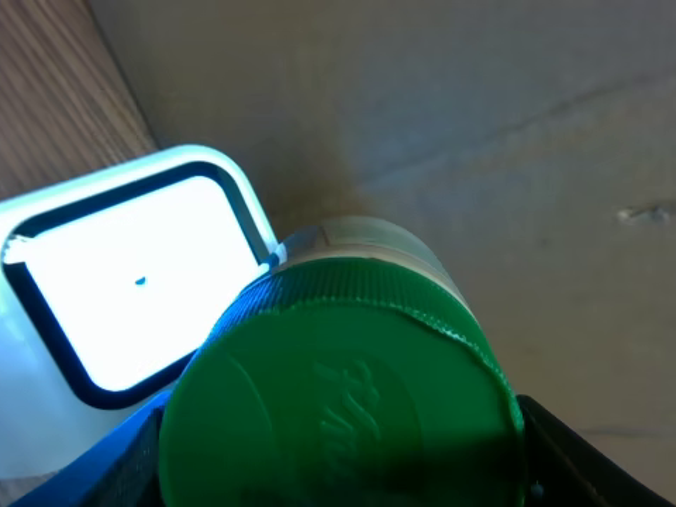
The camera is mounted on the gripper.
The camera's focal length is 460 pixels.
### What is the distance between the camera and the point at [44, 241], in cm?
15 cm.

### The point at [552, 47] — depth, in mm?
155 mm.

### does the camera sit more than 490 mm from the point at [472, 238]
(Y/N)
N.

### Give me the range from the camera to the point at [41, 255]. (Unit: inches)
6 in.

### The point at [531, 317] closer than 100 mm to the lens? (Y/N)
N.

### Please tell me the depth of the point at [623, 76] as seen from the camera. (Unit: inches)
6 in.

